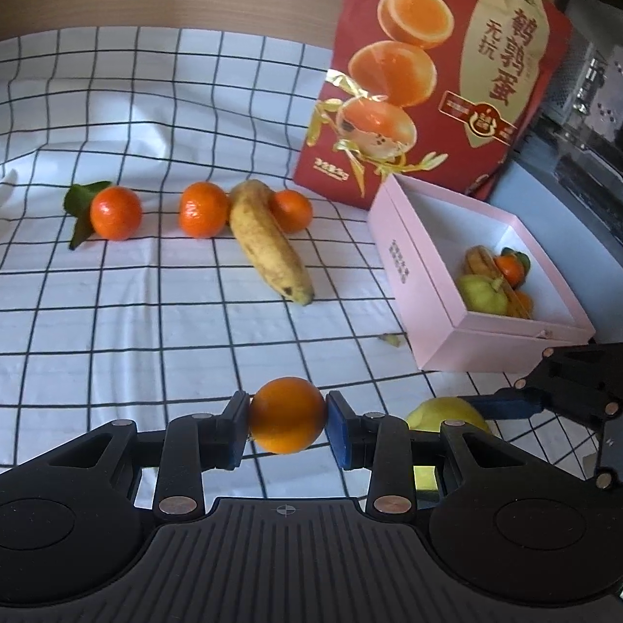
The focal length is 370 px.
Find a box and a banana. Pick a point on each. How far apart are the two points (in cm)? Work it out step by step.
Box: pixel (420, 243), depth ≈ 28.3 cm
Banana: pixel (254, 228), depth ≈ 27.8 cm
Gap in the image plane ≈ 13.5 cm
Depth gap = 28.3 - 27.8 = 0.5 cm
Straight-line distance = √(gap in the image plane² + depth gap²) = √(13.5² + 0.5²) = 13.5 cm
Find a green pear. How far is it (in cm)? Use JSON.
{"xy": [436, 410], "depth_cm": 17.3}
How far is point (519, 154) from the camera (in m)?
0.422
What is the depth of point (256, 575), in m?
0.043
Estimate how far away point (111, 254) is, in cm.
27.2
